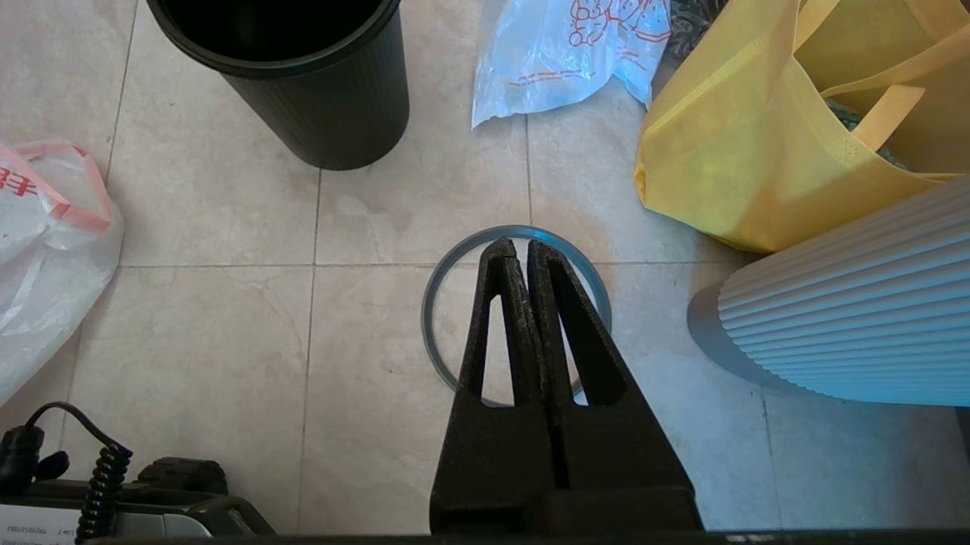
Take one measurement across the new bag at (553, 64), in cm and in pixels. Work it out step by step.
Physical span ~ 25.6 cm
Edge pixels: (478, 64), (659, 64)
Apparent span = 659 - 478 = 181 px
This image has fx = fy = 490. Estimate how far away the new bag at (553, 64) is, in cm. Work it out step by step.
Distance = focal length * physical span / apparent span = 490 * 25.6 / 181 = 69.3 cm
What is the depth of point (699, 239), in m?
0.702
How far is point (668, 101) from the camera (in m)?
0.617
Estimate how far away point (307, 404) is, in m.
0.634
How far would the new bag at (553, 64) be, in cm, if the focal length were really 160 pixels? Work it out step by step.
Distance = focal length * physical span / apparent span = 160 * 25.6 / 181 = 22.6 cm
